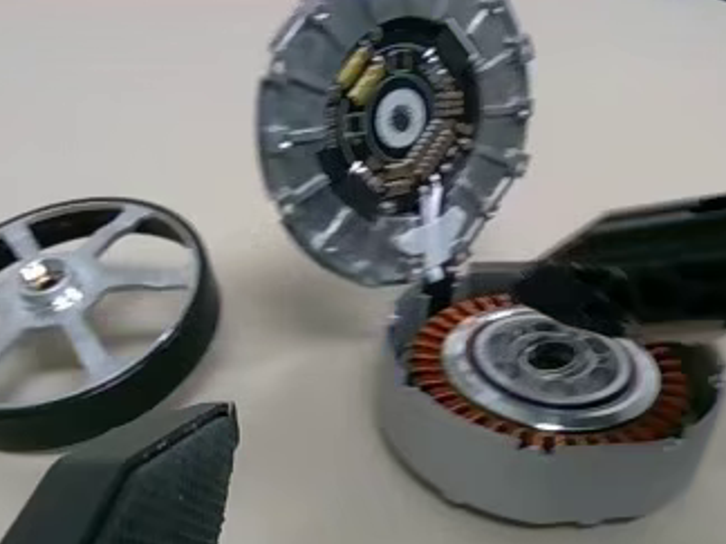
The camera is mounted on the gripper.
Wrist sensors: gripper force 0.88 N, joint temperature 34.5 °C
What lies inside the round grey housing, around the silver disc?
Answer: A ring of copper-coloured windings sits inside the grey housing, around the silver disc.
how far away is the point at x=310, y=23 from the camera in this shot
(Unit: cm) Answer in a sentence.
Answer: The photo places the point at x=310, y=23 at a depth of 22 centimetres.
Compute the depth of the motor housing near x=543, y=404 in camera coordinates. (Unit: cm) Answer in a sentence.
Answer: The estimated depth of the motor housing near x=543, y=404 from the camera is 22 centimetres.
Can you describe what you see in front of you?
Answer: I see what looks like a motor taken apart on a pale surface, with a ring-shaped part with spokes on the left and an open grey housing on the right. A round metal cover with electronic parts inside stands tilted up behind the housing. Dark gripper fingers reach in from the lower left and the right.
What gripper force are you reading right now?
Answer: 0.88 N
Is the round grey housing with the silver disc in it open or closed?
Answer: It's open.
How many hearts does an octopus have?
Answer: Three
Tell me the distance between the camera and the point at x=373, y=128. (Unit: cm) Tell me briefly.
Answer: The depth at the point at x=373, y=128 is 24 centimetres.
